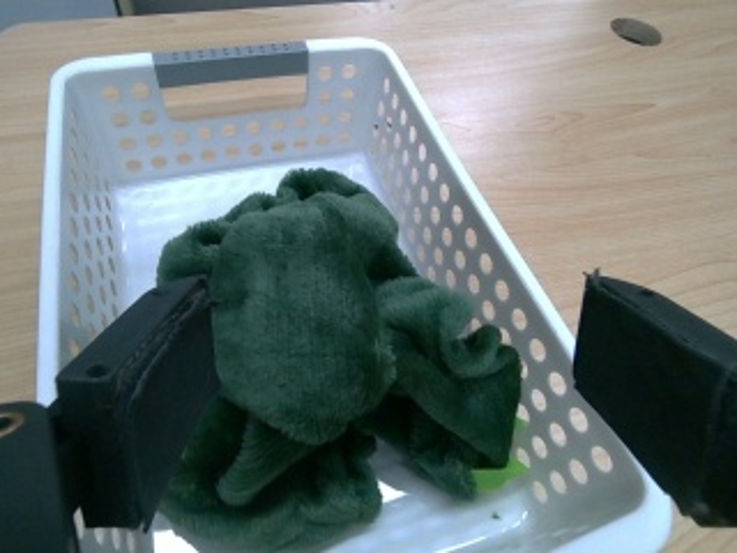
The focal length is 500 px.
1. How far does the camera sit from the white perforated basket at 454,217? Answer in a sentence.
Along the camera's viewing axis, the white perforated basket at 454,217 is 0.229 meters out.
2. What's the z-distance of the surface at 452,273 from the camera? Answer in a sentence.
The camera is separated from the surface at 452,273 by 0.239 meters.
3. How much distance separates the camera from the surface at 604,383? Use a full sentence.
The camera's distance to the surface at 604,383 comes out to 0.092 meters.
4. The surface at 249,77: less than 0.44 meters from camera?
Yes.
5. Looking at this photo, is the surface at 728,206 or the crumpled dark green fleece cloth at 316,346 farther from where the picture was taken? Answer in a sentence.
Between the crumpled dark green fleece cloth at 316,346 and the surface at 728,206, the one that lies farther from the camera is the surface at 728,206.
